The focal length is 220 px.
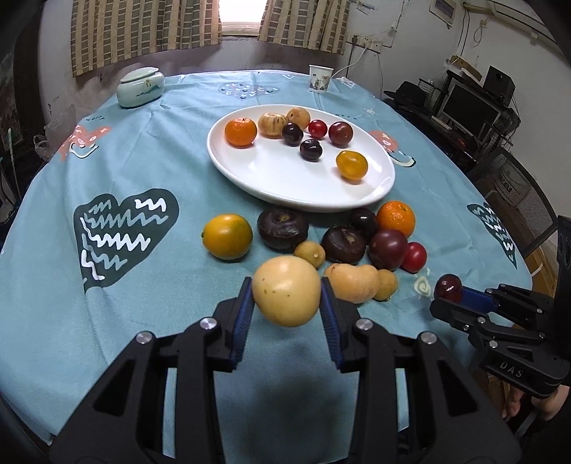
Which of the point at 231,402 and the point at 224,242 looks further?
the point at 224,242

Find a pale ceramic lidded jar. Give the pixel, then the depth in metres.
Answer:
[139, 87], 0.360 metres

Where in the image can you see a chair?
[517,193]

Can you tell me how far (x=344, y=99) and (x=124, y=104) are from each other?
1.970 feet

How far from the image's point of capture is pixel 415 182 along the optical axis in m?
0.317

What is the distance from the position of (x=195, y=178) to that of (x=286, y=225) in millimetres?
136

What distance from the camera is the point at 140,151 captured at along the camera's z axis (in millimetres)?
270

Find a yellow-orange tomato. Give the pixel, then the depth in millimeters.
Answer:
[352, 164], 254 millimeters

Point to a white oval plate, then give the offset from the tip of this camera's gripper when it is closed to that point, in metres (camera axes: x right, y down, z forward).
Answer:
(285,178), offset (0.001, -0.092, 0.129)

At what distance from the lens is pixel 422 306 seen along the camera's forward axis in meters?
0.175

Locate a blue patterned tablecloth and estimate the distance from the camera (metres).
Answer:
(106, 267), 0.154 metres

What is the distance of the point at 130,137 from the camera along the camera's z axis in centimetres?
29.6

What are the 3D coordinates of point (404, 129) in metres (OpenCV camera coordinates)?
(0.295, -0.238, 0.445)

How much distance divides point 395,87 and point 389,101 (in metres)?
0.135

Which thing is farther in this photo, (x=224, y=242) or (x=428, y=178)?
(x=428, y=178)

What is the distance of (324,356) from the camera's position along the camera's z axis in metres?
0.140

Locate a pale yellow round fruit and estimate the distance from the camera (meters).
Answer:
[287,290], 0.102 meters

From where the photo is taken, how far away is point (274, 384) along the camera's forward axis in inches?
4.79

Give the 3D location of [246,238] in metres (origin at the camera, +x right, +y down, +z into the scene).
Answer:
(-0.031, 0.010, 0.178)

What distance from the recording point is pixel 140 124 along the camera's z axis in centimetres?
32.7

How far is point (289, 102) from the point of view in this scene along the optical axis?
18.22 inches

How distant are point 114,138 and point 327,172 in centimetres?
38.4

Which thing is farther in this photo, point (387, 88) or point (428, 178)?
point (387, 88)
